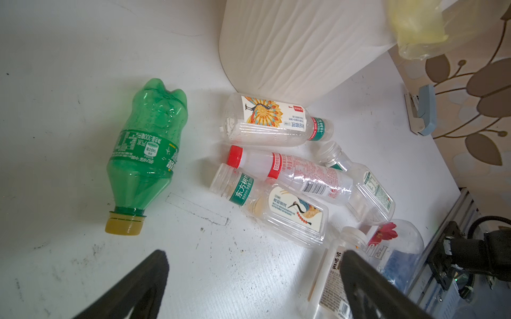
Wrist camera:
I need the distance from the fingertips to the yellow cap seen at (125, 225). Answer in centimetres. Something like 14.4 cm.
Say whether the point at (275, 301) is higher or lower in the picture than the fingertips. The point at (275, 301) is lower in the picture.
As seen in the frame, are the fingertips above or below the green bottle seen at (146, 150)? The fingertips appear below the green bottle seen at (146, 150) in the frame.
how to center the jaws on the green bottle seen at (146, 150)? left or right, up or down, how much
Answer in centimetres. 10.6 cm left and 1.6 cm up.
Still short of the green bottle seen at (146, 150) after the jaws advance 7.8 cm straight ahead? Yes
